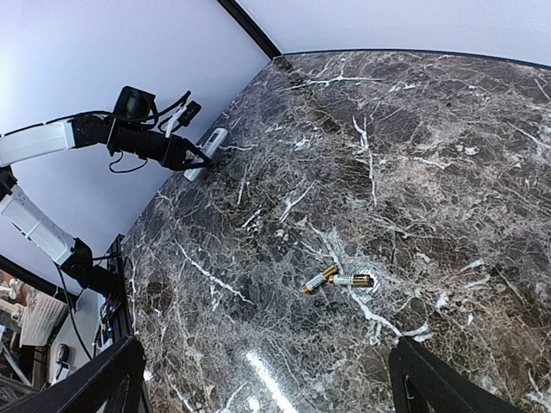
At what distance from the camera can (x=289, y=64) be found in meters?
0.680

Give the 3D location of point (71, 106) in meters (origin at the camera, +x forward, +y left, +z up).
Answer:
(0.612, 0.503, 0.259)

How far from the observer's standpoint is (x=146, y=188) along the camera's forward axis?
2.598 ft

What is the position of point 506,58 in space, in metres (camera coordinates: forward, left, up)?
(0.293, -0.348, 0.216)

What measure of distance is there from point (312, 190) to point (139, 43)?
24.45 inches

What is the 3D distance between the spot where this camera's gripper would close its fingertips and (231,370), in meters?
0.265

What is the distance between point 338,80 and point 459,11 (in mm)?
252

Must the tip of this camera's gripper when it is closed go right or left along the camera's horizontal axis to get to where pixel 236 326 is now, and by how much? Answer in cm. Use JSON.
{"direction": "left", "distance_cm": 3.9}

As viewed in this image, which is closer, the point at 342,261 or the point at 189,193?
the point at 342,261

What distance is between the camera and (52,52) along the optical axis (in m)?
0.536

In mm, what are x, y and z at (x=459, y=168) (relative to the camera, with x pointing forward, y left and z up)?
(264, -202, 41)

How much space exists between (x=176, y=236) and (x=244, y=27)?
0.621m

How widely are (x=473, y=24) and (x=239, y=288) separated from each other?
1.662ft

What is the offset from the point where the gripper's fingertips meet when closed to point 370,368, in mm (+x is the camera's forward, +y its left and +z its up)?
(128, -90, -89)

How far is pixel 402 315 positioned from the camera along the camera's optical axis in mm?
231

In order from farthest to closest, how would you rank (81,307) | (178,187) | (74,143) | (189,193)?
1. (81,307)
2. (178,187)
3. (189,193)
4. (74,143)

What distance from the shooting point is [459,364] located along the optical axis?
0.176 metres

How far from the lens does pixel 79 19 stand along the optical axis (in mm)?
538

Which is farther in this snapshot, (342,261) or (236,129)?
(236,129)

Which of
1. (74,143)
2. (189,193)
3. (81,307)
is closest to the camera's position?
(74,143)

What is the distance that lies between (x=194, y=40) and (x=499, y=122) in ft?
2.448

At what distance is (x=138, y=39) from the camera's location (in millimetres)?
636

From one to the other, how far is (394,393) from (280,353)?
220 mm

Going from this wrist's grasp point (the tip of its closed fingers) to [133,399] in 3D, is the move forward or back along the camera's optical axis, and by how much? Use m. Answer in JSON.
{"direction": "back", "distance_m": 0.017}

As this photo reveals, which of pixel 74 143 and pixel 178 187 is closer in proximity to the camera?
pixel 74 143

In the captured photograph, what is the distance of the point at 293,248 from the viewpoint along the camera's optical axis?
360 mm

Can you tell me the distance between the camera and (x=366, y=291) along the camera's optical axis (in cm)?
26.7
